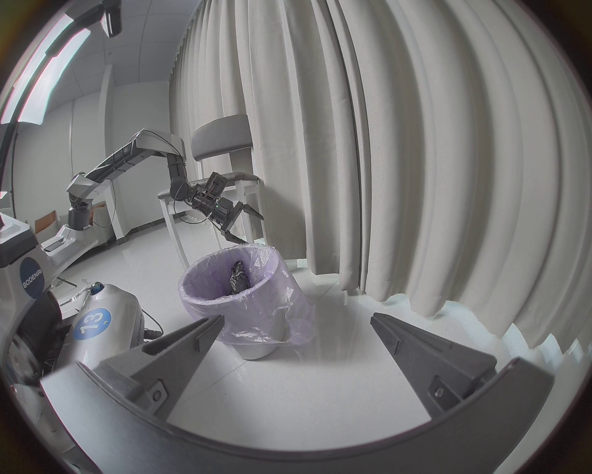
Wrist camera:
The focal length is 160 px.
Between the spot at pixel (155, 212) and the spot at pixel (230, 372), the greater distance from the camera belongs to the spot at pixel (155, 212).
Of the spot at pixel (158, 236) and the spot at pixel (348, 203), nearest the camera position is the spot at pixel (348, 203).
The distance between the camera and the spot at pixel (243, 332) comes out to 256 mm.
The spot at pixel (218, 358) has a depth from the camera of 347 mm.
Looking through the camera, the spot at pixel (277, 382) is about 289 mm away.
